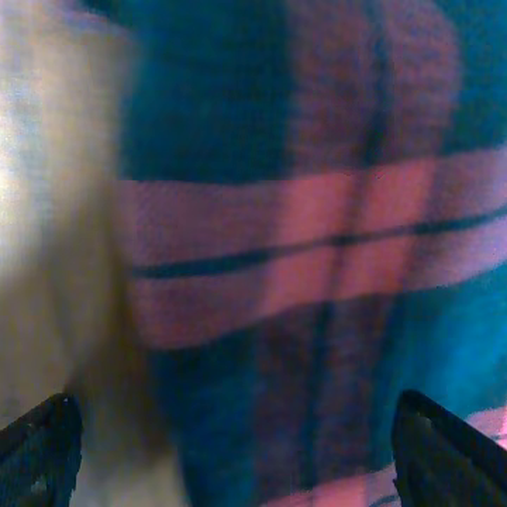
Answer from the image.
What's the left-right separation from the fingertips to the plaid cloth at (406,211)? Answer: 0.035 m right
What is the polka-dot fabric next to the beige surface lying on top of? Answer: The fabric is plaid, not polka-dot.
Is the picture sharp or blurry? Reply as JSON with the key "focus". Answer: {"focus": "blurry"}
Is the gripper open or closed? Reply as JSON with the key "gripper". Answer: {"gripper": "open"}
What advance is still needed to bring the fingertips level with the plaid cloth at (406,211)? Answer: 0.010 m
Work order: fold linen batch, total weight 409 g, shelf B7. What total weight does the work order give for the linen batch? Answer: The work order gives a total weight of 409 g.
